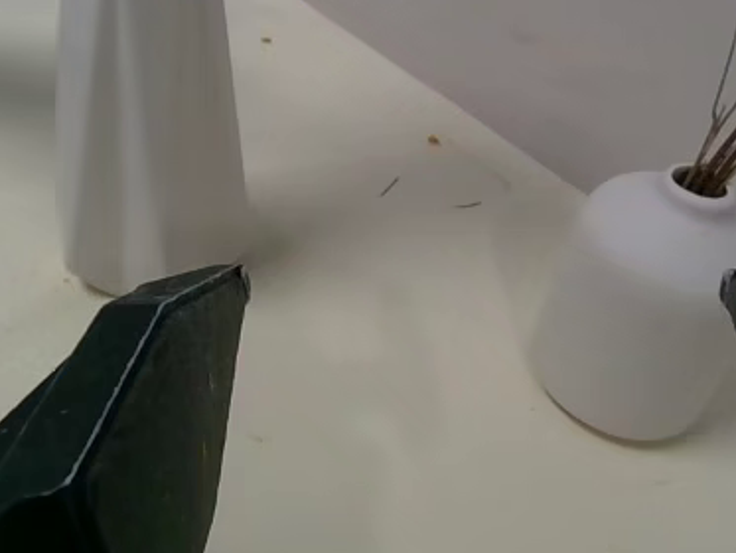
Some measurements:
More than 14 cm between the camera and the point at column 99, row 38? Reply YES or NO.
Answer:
YES
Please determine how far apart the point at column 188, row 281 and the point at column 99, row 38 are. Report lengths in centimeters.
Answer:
18.7 cm
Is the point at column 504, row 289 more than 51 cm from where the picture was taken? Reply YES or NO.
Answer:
NO
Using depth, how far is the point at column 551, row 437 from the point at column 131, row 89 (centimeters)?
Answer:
19.9 cm
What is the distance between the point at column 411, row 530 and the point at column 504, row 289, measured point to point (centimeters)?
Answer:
13.2 cm
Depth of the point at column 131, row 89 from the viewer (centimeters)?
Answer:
25.9 cm
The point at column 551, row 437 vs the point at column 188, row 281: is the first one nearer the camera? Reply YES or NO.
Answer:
NO
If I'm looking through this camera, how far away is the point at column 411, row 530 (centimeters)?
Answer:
26.7 cm
